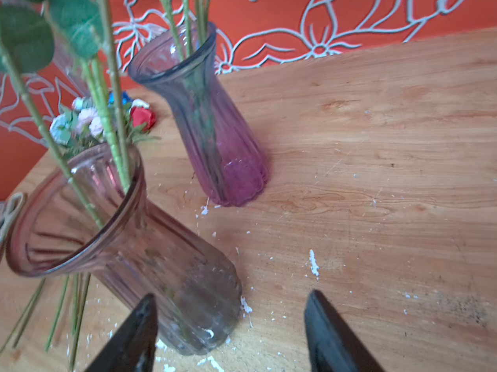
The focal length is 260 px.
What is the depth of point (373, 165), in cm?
36.0
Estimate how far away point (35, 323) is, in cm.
38.5
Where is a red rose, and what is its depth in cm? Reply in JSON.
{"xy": [141, 115], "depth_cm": 60.9}
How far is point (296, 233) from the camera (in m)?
0.338
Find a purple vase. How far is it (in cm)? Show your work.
Pixel: (228, 159)
Opposite edges: (165, 32), (232, 204)
Apparent size = √((232 − 165)² + (204 − 32)²) = 185 px
Real size ≈ 22.7 cm
Depth = focal length × real size ÷ apparent size = 260 × 22.7 ÷ 185 = 31.9 cm
